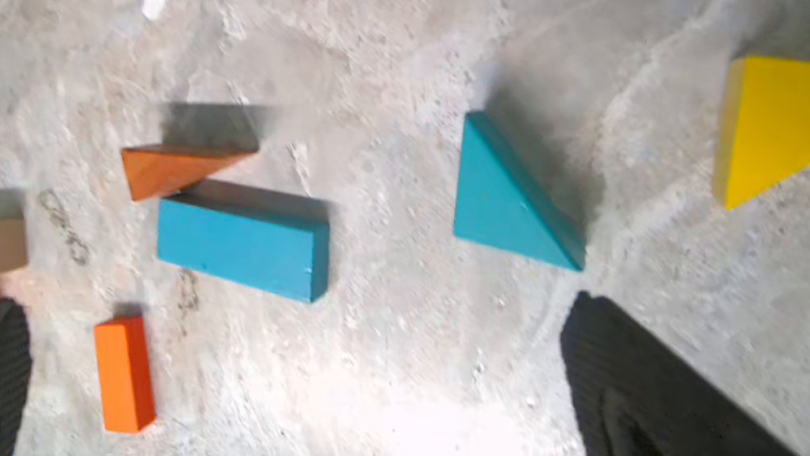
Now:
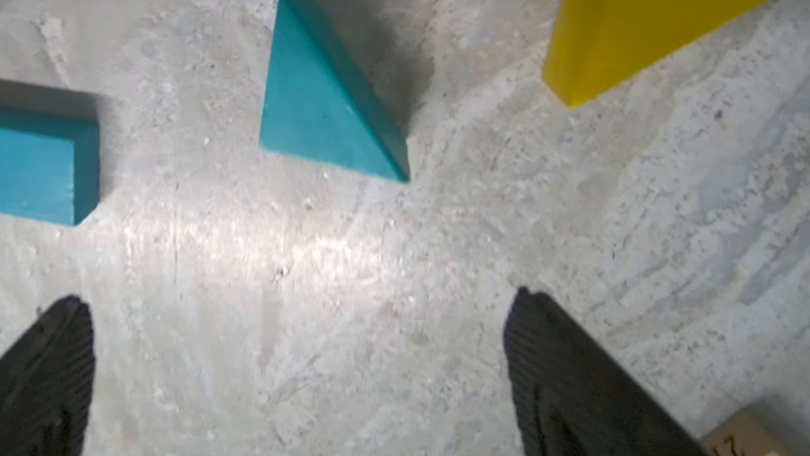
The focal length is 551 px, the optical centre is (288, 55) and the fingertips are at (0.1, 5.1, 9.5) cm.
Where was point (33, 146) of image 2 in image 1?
[285, 235]
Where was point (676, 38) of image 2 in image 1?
out of view
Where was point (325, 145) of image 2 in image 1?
[506, 237]
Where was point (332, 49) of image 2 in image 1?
[508, 159]
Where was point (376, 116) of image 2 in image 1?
[551, 216]
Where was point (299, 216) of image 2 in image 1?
[492, 314]
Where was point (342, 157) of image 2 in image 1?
[522, 248]
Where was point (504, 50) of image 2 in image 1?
[670, 167]
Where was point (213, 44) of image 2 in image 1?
[416, 162]
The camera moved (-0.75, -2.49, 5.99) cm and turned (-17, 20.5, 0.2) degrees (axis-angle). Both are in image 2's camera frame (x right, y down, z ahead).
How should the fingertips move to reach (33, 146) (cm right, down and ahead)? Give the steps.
Match in image 1: (285, 235)
Lens distortion: small, but non-square pixels can throw off triangulation
Depth by eye ≈ 17.1 cm
Right of the camera ≈ -8.0 cm
Down from the camera ≈ 2.6 cm
From the fingertips = (right, down, depth) - fingertips = (-8.0, 2.6, 17.1) - (0.1, 5.1, 9.5) = (-8.1, -2.5, 7.6) cm
If I closed now, would that point be between the fingertips? no
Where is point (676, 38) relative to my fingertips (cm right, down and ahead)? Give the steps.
Match in image 1: out of view, so can't triangulate
Depth by eye ≈ 12.2 cm
Right of the camera = (x - centre x) * depth / focal length = (676 - 288) * 12.2 / 551 = 8.6 cm
Down from the camera = (y - centre y) * depth / focal length = (38 - 55) * 12.2 / 551 = -0.4 cm
From the fingertips = (right, down, depth) - fingertips = (8.6, -0.4, 12.2) - (0.1, 5.1, 9.5) = (8.5, -5.5, 2.7) cm
If I closed now, would that point be between the fingertips? no
